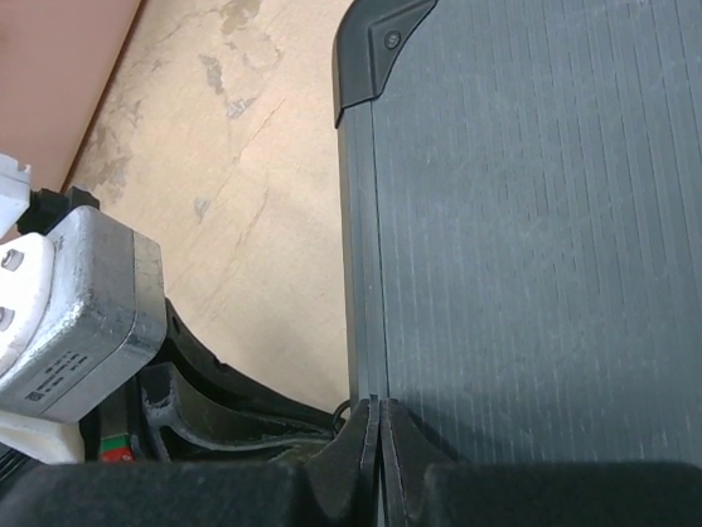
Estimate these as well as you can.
the depth at point (666, 313)? Measure in inches. Roughly is fine. Number only.
4

What distance is point (252, 22) from the camera at? Measure in inches. Roughly is fine. Number only.
15

How much distance lies between point (666, 313) and point (164, 115), point to point? Measure in inches. Roughly is fine. Number only.
15

What's the distance between point (512, 304) and point (252, 22)? Measure in inches. Roughly is fine. Number only.
12

Tell me the distance from the viewpoint to point (512, 304). Measure in inches. Roughly is fine. Number only.
5

I need the actual distance from point (240, 383) to point (609, 308), not the on-screen one. Measure in inches. Roughly is fine. Number only.
6

How far off is point (623, 439) from whoever took this picture? Measure in inches. Roughly is fine. Number only.
5

which is deeper point (164, 115) or point (240, 383)
point (164, 115)

